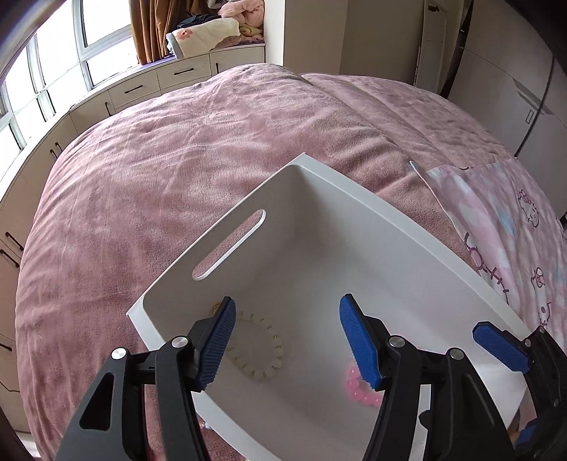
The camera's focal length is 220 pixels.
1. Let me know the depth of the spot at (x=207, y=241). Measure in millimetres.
Approx. 149 millimetres
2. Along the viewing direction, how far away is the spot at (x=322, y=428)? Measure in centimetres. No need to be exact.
Approx. 14 centimetres
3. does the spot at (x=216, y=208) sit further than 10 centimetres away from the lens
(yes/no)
Yes
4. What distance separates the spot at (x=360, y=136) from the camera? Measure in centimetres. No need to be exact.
Approx. 29 centimetres
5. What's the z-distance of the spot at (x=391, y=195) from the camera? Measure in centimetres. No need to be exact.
Approx. 24 centimetres
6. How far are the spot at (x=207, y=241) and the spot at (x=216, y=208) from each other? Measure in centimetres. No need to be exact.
Approx. 13 centimetres
